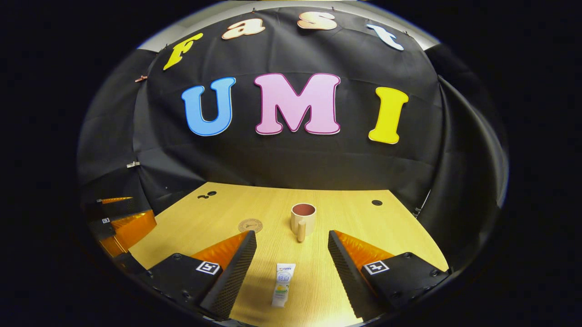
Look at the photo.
The vector from the coaster seen at (x=251, y=225) to point (x=269, y=275) has a length of 24 cm.
Compared with the coaster seen at (x=251, y=225), point (x=263, y=135) is farther from the lens by 15 cm.
Point (x=269, y=275) has a depth from the camera of 26 cm.
Looking through the camera, point (x=323, y=202) is about 62 cm away.
A string stretched from point (x=323, y=202) to point (x=332, y=59) would measure 72 cm.
Point (x=369, y=152) and point (x=332, y=59) differ in depth, and the closer of them is point (x=332, y=59).
From where the picture was taken, point (x=227, y=200) is about 65 cm away.
The z-distance from the camera to point (x=306, y=122) is 58 cm.
